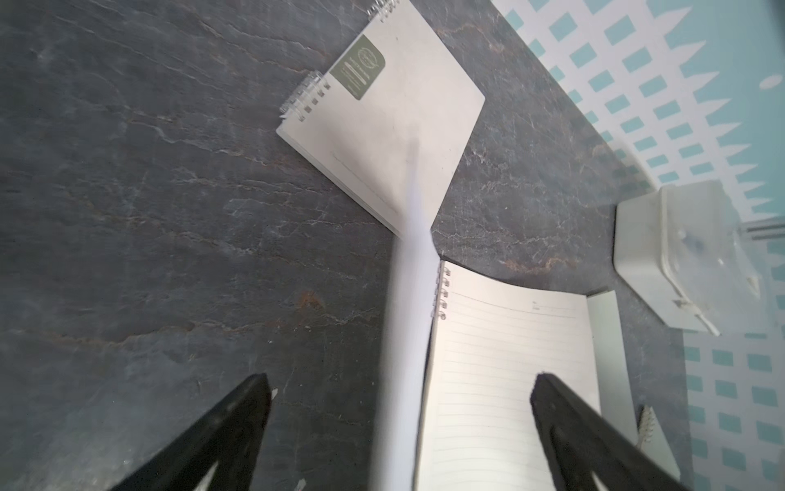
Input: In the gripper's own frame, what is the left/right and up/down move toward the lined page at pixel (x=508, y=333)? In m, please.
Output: right by 0.125 meters; down by 0.139 meters
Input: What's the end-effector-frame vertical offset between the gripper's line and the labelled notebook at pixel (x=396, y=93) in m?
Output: up by 0.085 meters
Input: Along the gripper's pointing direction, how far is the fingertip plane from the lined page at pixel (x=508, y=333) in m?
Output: 0.166 meters
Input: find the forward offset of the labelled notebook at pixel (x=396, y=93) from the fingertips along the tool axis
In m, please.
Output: 0.246 meters
